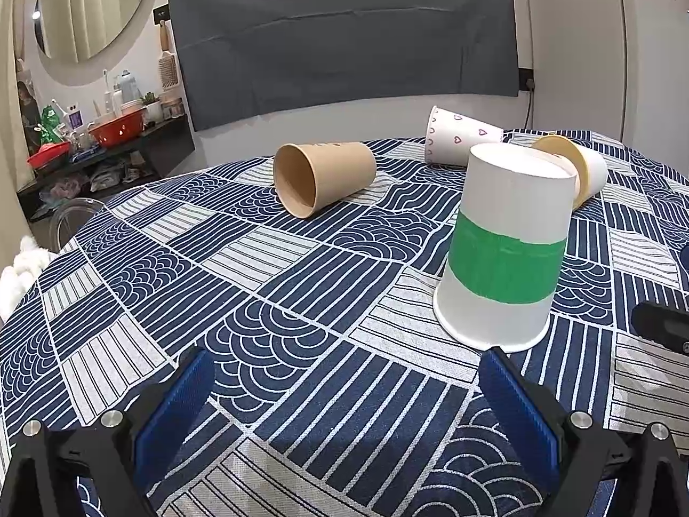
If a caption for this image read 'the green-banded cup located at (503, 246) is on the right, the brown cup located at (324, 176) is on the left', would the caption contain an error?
no
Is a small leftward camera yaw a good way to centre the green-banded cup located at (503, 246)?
no
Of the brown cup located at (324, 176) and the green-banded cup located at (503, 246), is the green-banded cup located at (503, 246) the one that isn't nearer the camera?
no
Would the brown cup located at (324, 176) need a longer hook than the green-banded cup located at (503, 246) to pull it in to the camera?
yes
